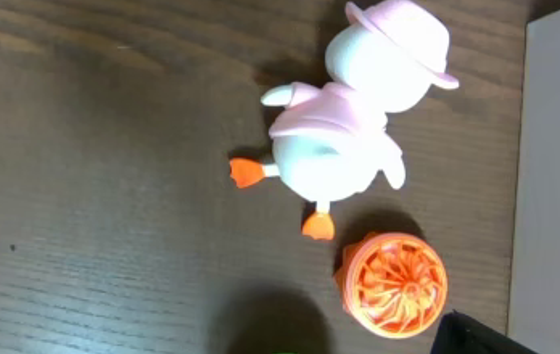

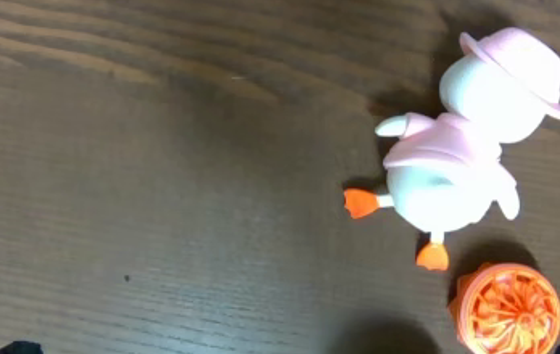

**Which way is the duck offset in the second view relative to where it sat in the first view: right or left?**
Right

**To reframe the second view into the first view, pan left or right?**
Right

